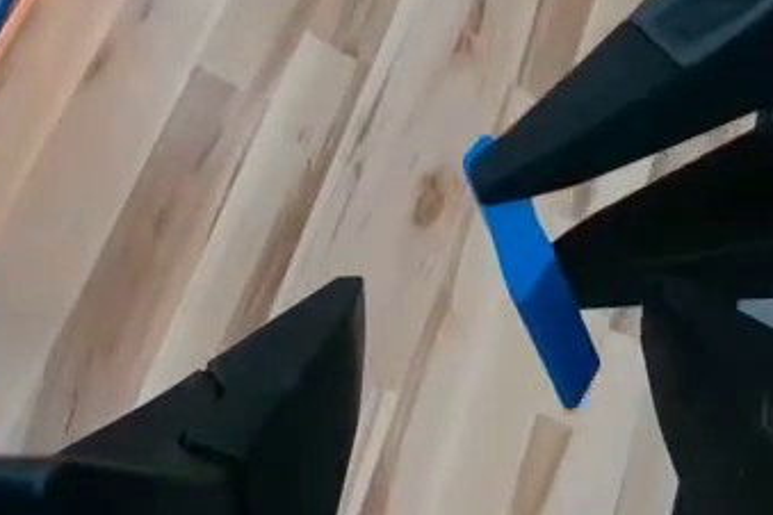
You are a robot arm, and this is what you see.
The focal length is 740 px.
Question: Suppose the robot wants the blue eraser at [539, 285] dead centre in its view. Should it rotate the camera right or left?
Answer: Right.

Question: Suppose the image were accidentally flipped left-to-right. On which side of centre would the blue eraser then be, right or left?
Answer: Left.

